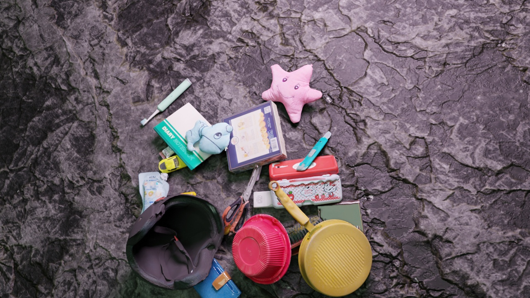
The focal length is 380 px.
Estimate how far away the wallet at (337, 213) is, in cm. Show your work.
Edge pixels: (318, 215), (361, 215)
Physical size across the line of sight ≈ 12.1 cm
Apparent size = 361 - 318 = 43 px
Distance from the camera = focal length · physical size / apparent size = 380 · 12.1 / 43 = 106.9 cm
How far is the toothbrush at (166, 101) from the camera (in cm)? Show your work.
Edge pixels: (142, 125), (190, 80)
Physical size across the line of sight ≈ 22.6 cm
Apparent size = √((190 - 142)² + (125 - 80)²) = 66 px
Distance from the camera = focal length · physical size / apparent size = 380 · 22.6 / 66 = 130.1 cm
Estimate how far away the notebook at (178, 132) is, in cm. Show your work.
Edge pixels: (171, 114), (209, 156)
Physical size across the line of sight ≈ 18.6 cm
Apparent size = √((209 - 171)² + (156 - 114)²) = 57 px
Distance from the camera = focal length · physical size / apparent size = 380 · 18.6 / 57 = 124.0 cm
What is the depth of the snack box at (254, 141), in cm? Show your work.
Edge pixels: (248, 108), (262, 165)
Physical size across the line of sight ≈ 18.1 cm
Apparent size = √((262 - 248)² + (165 - 108)²) = 59 px
Distance from the camera = focal length · physical size / apparent size = 380 · 18.1 / 59 = 116.6 cm
